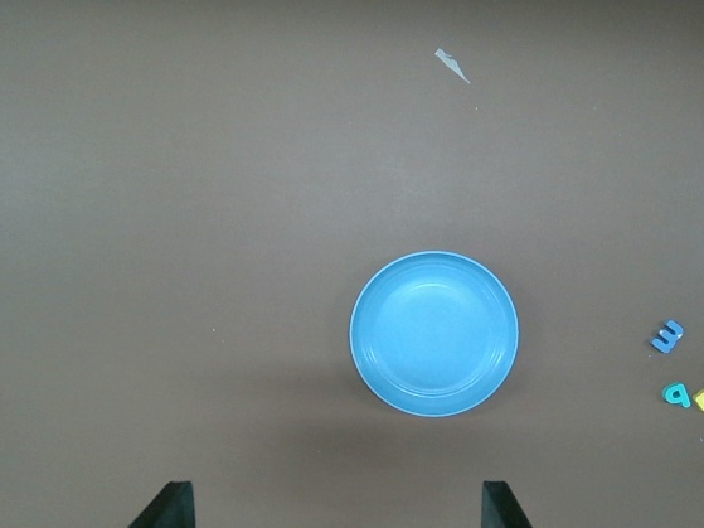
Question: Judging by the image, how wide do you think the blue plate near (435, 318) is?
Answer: 7.7 inches.

